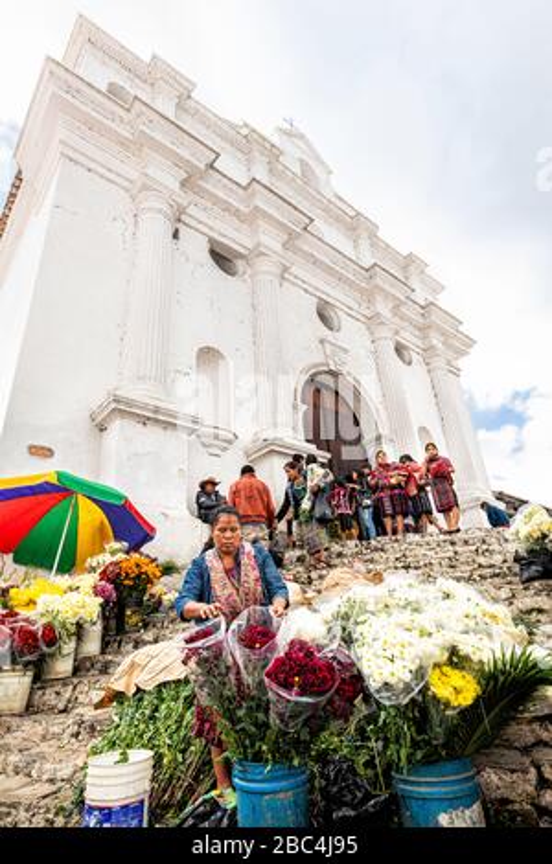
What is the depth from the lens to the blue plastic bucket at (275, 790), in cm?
170.5
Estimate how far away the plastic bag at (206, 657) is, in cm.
196.2
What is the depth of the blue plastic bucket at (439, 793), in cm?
164.2
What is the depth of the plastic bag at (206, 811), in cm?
195.1
